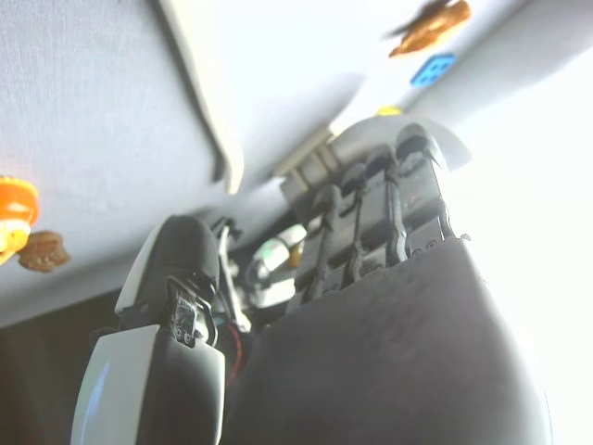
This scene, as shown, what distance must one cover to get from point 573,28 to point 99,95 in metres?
0.45

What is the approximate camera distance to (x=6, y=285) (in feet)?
1.24

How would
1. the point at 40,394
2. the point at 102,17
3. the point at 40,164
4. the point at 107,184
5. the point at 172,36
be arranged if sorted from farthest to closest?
1. the point at 40,394
2. the point at 107,184
3. the point at 40,164
4. the point at 172,36
5. the point at 102,17

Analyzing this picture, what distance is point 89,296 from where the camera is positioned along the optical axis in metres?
0.61

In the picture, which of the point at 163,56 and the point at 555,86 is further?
the point at 555,86

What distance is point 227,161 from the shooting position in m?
0.32

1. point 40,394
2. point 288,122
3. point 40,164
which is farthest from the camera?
point 40,394

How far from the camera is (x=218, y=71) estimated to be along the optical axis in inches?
8.13

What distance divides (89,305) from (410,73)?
72.5cm

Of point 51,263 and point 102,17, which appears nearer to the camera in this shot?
point 102,17

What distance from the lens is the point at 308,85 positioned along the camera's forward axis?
28.9 cm

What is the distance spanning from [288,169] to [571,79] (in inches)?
13.70

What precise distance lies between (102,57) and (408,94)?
363mm

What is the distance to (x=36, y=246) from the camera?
0.949 feet

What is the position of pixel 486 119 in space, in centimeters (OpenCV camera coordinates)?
(23.6, -15.3, 41.0)

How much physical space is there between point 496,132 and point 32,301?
0.75 meters

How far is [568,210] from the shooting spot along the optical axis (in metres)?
0.43

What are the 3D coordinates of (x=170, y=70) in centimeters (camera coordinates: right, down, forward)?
(-9.6, -10.6, 19.9)

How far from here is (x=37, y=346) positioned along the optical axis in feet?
1.79

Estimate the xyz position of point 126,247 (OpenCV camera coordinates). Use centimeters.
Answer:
(-28.5, 2.6, 45.7)

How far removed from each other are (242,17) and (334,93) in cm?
15.4

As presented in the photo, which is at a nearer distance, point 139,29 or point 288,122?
point 139,29

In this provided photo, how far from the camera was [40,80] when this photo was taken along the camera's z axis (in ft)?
0.53
